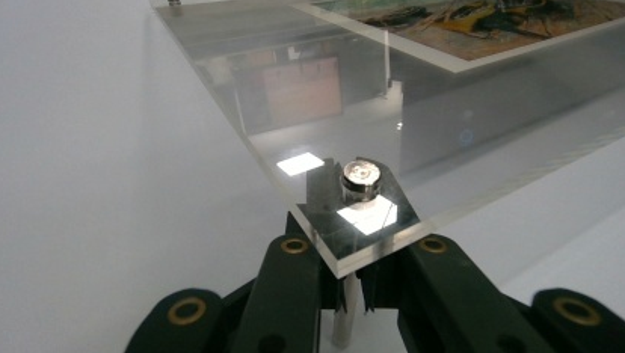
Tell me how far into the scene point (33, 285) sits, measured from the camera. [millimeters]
108 millimeters.
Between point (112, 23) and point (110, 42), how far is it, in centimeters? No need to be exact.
2 centimeters.
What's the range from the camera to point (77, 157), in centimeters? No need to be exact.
14 centimeters.
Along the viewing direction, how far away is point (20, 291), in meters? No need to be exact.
0.11 meters.
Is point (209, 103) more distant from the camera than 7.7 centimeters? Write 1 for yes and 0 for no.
1
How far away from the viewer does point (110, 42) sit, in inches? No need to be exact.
8 inches.
